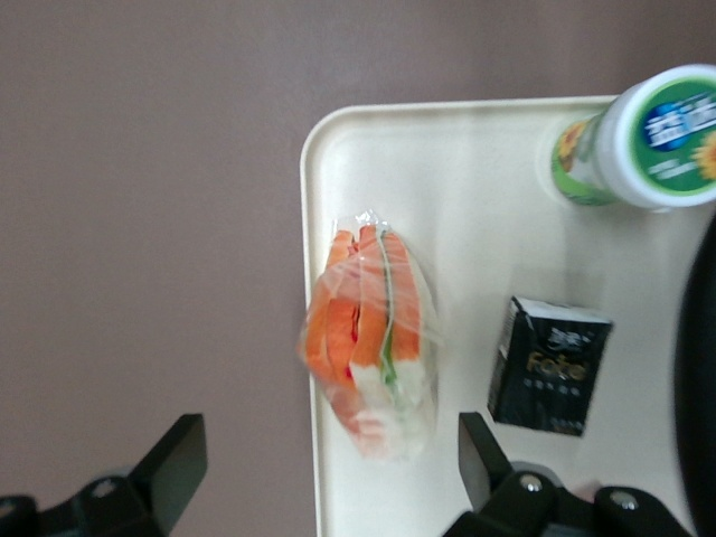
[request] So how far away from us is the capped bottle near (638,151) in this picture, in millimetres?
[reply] 169 millimetres
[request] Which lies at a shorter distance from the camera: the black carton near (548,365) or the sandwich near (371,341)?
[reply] the sandwich
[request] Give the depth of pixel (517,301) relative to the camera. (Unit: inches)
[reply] 10.0 inches
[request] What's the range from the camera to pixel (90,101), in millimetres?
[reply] 272 millimetres
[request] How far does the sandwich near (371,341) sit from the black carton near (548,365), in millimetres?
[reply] 122 millimetres
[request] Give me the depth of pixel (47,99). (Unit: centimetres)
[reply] 27.5 centimetres
